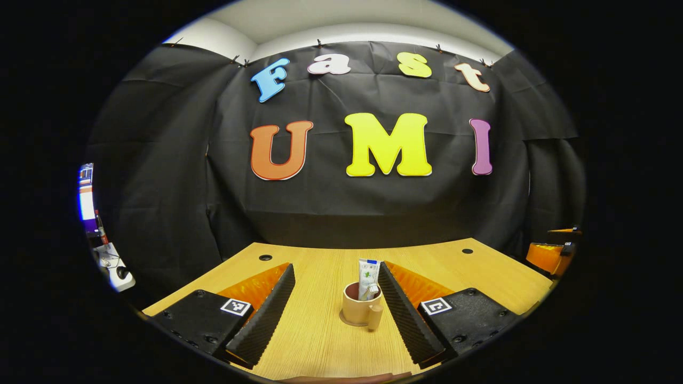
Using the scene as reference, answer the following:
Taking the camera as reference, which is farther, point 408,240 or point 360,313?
point 408,240

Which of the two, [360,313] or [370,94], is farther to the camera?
[370,94]

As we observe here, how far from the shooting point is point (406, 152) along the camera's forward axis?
0.610 m

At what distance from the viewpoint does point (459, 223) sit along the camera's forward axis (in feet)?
2.050

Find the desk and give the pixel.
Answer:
(320, 341)

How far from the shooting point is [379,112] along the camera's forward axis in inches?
23.82

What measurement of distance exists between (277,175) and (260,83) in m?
0.605

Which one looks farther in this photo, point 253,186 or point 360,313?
point 253,186

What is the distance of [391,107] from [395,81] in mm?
187

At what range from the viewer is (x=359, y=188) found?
640 mm

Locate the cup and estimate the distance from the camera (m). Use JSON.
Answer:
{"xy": [358, 309], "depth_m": 0.241}

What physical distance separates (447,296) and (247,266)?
0.589m

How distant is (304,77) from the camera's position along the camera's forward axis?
2.054ft

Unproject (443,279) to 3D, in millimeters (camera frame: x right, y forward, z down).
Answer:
(310, 377, 283)

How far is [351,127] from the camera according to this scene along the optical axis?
62.2 centimetres

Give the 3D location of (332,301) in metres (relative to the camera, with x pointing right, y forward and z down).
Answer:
(-0.016, 0.343, 0.294)

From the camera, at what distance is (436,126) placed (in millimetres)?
579

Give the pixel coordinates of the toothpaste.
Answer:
(367, 276)

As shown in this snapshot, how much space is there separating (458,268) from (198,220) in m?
1.020

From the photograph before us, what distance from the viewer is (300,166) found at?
2.125ft
